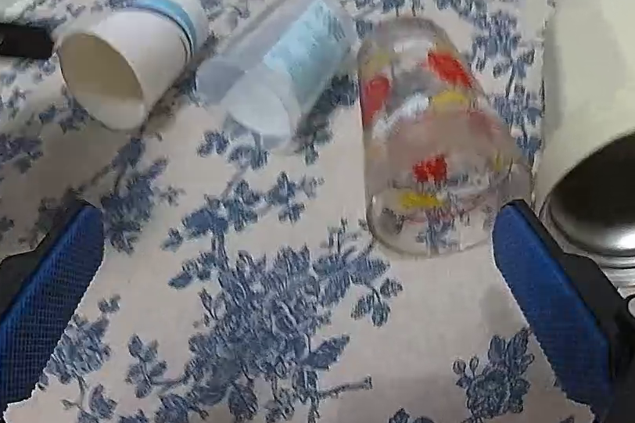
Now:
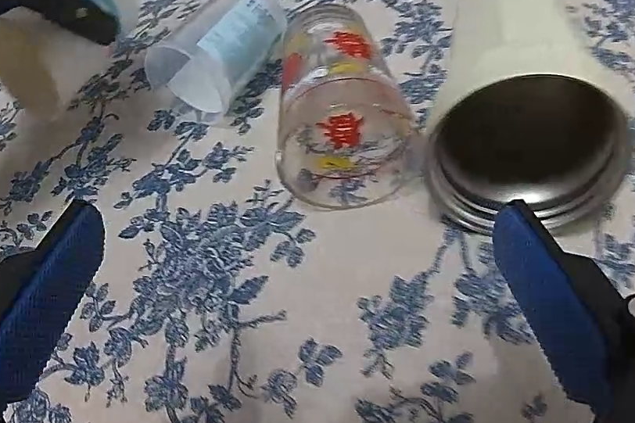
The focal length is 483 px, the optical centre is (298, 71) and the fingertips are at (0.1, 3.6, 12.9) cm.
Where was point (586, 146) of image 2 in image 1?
out of view
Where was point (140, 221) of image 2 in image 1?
[193, 267]
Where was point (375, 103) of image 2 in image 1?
[481, 139]
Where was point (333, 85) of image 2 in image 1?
[438, 120]
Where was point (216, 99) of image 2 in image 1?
[283, 123]
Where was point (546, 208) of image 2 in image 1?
out of view
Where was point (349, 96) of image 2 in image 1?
[459, 134]
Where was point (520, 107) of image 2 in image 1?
out of view
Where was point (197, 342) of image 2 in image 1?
[268, 414]
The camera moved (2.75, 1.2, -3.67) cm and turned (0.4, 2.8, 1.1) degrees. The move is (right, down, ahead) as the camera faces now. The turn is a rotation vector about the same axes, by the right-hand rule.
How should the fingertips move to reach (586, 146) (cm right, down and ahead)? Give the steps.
In image 1: out of view, so can't triangulate
Estimated depth ≈ 19.2 cm
Right of the camera ≈ 13.3 cm
Down from the camera ≈ 3.5 cm
Offset = (right, down, depth) - fingertips = (13.3, 3.5, 19.2) - (0.1, 3.6, 12.9) = (13.2, -0.1, 6.3) cm
Between the fingers? no
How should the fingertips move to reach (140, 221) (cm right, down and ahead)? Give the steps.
In image 1: (193, 267)
Lens distortion: large, but it mostly cancels out here
With the camera's turn undone = (193, 267) rotated by (-0.4, -2.8, -1.1) degrees = (172, 276)
Disparity in y = 276 - 221 = 55 px
Pixels from centre = 276 - 71 = 205 px
Depth = (focal length × move down - pixels from centre × move ahead) / disparity = (483 × 1.2 - 205 × (-3.67)) / 55 = (579.6 - (-752.35)) / 55 = 1331.95 / 55 = 24.2 cm
Right of the camera ≈ -8.6 cm
Down from the camera ≈ 8.1 cm
Offset = (right, down, depth) - fingertips = (-8.6, 8.1, 24.2) - (0.1, 3.6, 12.9) = (-8.7, 4.5, 11.3) cm
Between the fingers? no
